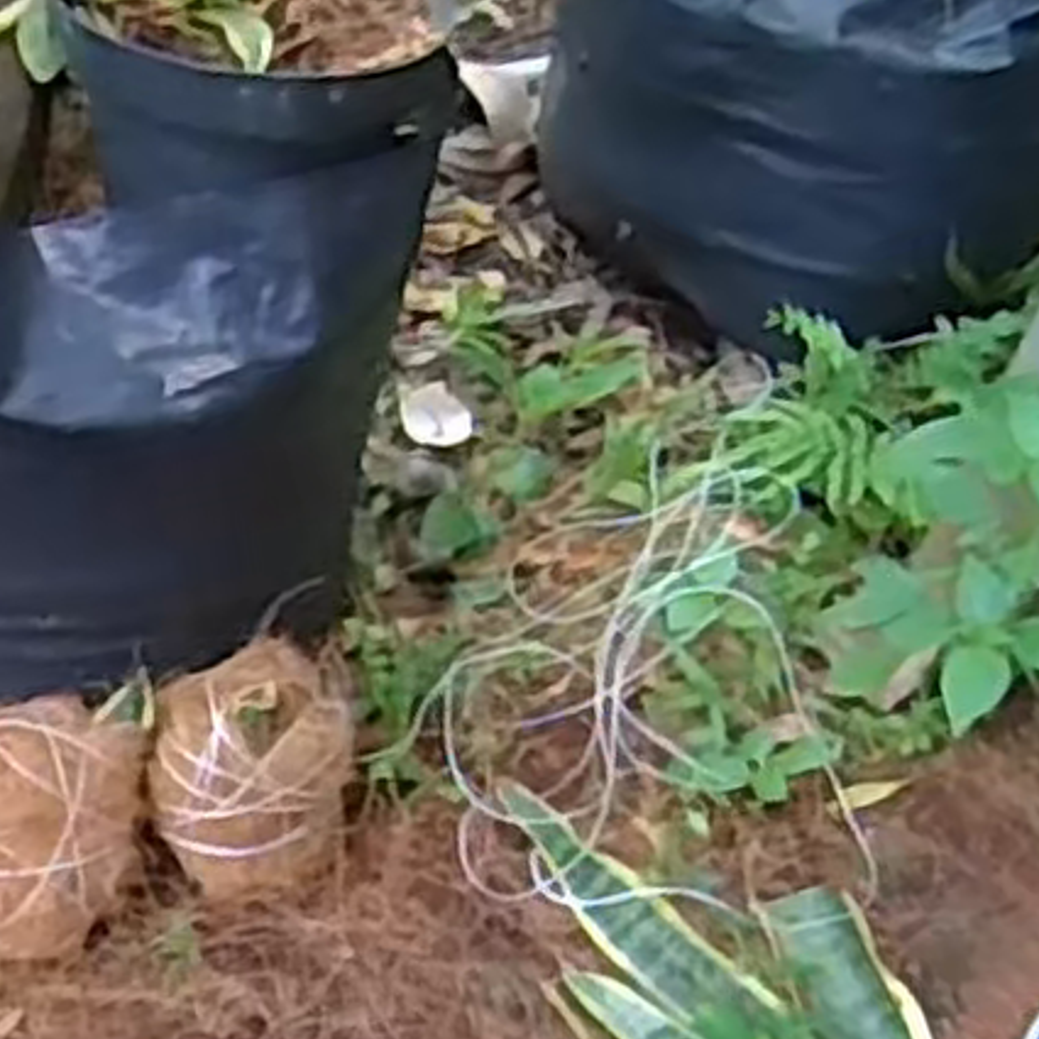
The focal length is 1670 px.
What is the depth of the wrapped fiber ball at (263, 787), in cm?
72.6
